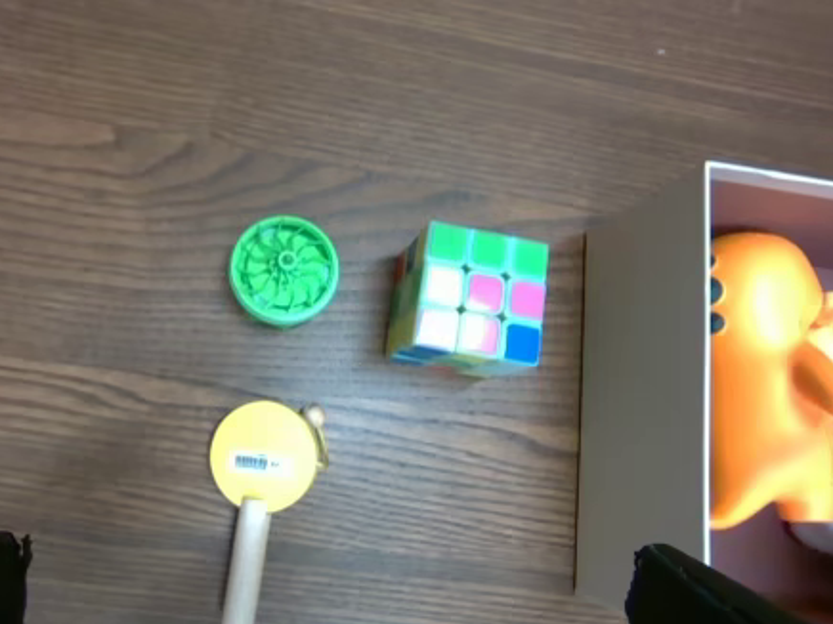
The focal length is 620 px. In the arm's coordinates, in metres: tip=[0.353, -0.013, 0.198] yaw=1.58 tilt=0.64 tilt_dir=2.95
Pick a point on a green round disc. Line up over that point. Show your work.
Green round disc: pixel (283, 256)
Where the gripper would land: (265, 487)
Gap right in the picture ≈ 0.005 m
Gap up in the picture ≈ 0.107 m
Picture right, in the arm's axes = (cos(yaw), sin(yaw)) = (cos(1.58), sin(1.58)) = (-0.009, 1.000)
Picture up, in the arm's axes = (-sin(yaw), cos(yaw)) = (-1.000, -0.009)
Move = gap right · picture right + gap up · picture up = 0.005 · (-0.009, 1.000) + 0.107 · (-1.000, -0.009) = (-0.107, 0.004) m
Target = tip + move = (0.353, -0.013) + (-0.107, 0.004) = (0.246, -0.009) m
Length of the move = √((-0.107)² + 0.004²) = 0.107 m
Lined up to begin with (within 0.02 m)? 0.107 ≥ 0.02, so no
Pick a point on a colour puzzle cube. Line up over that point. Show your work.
Colour puzzle cube: pixel (467, 321)
Where the gripper would land: (265, 487)
Gap right in the picture ≈ 0.082 m
Gap up in the picture ≈ 0.072 m
Picture right, in the arm's axes = (cos(yaw), sin(yaw)) = (cos(1.58), sin(1.58)) = (-0.009, 1.000)
Picture up, in the arm's axes = (-sin(yaw), cos(yaw)) = (-1.000, -0.009)
Move = gap right · picture right + gap up · picture up = 0.082 · (-0.009, 1.000) + 0.072 · (-1.000, -0.009) = (-0.073, 0.081) m
Target = tip + move = (0.353, -0.013) + (-0.073, 0.081) = (0.280, 0.068) m
Length of the move = √((-0.073)² + 0.081²) = 0.109 m
Lined up to begin with (within 0.02 m)? 0.109 ≥ 0.02, so no
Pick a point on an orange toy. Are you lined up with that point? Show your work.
Orange toy: pixel (784, 399)
Where the gripper would land: (265, 487)
Gap right in the picture ≈ 0.225 m
Gap up in the picture ≈ 0.041 m
Picture right, in the arm's axes = (cos(yaw), sin(yaw)) = (cos(1.58), sin(1.58)) = (-0.009, 1.000)
Picture up, in the arm's axes = (-sin(yaw), cos(yaw)) = (-1.000, -0.009)
Move = gap right · picture right + gap up · picture up = 0.225 · (-0.009, 1.000) + 0.041 · (-1.000, -0.009) = (-0.043, 0.225) m
Target = tip + move = (0.353, -0.013) + (-0.043, 0.225) = (0.310, 0.212) m
Length of the move = √((-0.043)² + 0.225²) = 0.229 m
Lined up (within 0.02 m)? 0.229 ≥ 0.02, so no
